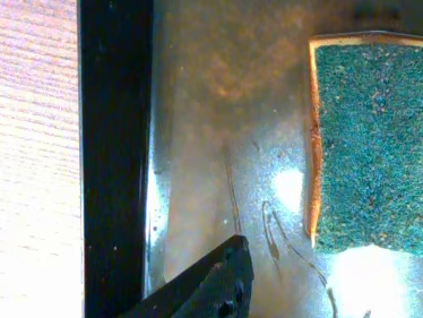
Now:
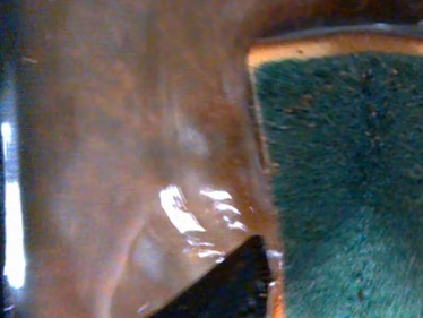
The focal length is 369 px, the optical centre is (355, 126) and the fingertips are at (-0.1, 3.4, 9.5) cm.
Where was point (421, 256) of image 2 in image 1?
[411, 164]
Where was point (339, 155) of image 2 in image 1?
[360, 103]
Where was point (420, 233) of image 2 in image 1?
[410, 149]
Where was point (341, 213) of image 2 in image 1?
[359, 140]
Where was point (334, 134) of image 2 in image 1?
[357, 89]
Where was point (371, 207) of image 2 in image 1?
[380, 139]
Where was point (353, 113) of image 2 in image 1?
[369, 78]
